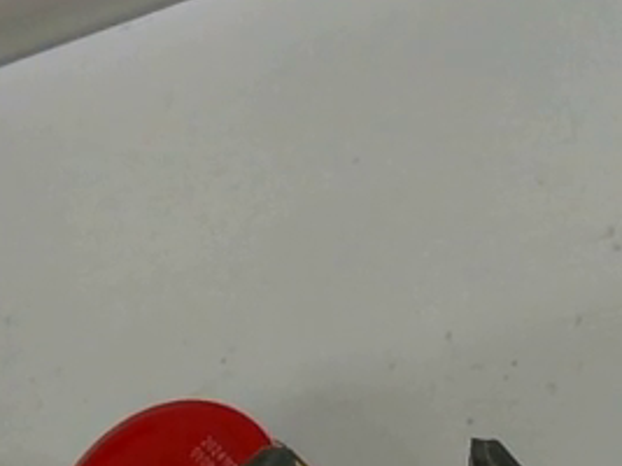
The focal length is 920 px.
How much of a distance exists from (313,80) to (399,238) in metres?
0.12

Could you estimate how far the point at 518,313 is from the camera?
35.9 centimetres

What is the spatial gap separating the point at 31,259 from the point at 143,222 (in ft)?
0.22

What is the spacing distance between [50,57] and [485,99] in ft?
0.96

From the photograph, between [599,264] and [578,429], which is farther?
[599,264]

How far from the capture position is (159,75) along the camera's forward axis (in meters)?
0.54

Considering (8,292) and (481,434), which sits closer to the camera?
(481,434)

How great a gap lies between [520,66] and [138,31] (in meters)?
0.25

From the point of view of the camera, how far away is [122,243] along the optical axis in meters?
0.48

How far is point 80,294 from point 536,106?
0.783 ft

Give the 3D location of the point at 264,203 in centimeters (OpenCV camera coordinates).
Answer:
(-2.1, -1.3, 45.1)

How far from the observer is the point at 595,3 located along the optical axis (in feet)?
1.44

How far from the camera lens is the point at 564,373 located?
0.34 meters

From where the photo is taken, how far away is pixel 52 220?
0.51 meters

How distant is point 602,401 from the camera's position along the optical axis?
32.4 centimetres

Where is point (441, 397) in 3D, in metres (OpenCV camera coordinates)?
(0.051, 0.064, 0.353)

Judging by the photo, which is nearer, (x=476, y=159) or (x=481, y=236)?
(x=481, y=236)

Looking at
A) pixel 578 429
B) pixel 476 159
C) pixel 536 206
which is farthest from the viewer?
pixel 476 159

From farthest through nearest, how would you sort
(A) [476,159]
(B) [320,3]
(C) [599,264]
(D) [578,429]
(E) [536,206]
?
(B) [320,3] → (A) [476,159] → (E) [536,206] → (C) [599,264] → (D) [578,429]

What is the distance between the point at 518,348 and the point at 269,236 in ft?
0.46

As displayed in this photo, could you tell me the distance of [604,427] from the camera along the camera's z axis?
0.32 m

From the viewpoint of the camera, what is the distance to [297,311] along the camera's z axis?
406 millimetres

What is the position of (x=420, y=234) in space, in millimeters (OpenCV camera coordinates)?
(48, 1, 403)
